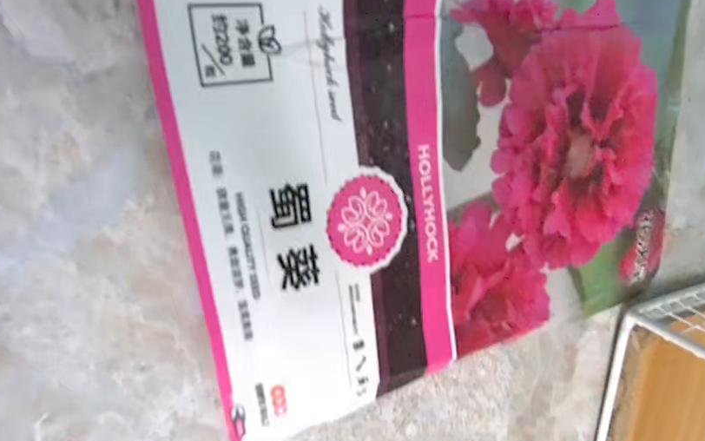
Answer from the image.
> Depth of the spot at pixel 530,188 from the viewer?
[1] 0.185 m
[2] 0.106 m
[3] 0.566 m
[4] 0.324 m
[1] 0.185 m
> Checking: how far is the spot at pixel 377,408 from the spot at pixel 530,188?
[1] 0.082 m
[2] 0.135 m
[1] 0.082 m
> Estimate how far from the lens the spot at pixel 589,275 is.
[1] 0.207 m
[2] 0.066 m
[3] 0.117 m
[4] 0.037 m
[1] 0.207 m
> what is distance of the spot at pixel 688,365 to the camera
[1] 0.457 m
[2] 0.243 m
[2] 0.243 m
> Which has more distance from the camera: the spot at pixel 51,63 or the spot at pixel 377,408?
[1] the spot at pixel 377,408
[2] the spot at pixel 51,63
[1] the spot at pixel 377,408
